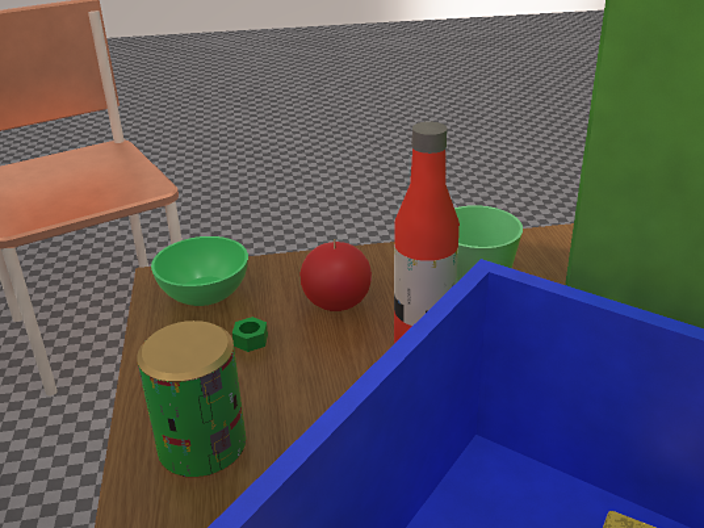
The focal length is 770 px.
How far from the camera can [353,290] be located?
2.594 ft

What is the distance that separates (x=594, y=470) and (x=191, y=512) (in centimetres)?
31.8

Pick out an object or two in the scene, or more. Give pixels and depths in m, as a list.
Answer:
- bowl (201,268): 0.884 m
- bottle (424,231): 0.678 m
- nut (250,334): 0.768 m
- can (193,397): 0.585 m

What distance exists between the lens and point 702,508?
557 mm

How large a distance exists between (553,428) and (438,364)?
0.439 ft

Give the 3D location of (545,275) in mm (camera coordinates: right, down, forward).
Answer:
(223, 13, 875)

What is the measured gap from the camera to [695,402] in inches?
20.45

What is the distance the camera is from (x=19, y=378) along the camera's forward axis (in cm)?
202.4

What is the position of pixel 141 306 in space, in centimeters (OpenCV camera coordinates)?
(-22.9, 4.6, 84.4)

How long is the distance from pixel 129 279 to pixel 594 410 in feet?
6.697

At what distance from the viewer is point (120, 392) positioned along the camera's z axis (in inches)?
28.59

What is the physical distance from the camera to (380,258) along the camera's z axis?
0.916 metres

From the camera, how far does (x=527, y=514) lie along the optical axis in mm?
587

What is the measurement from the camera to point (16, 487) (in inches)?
67.36
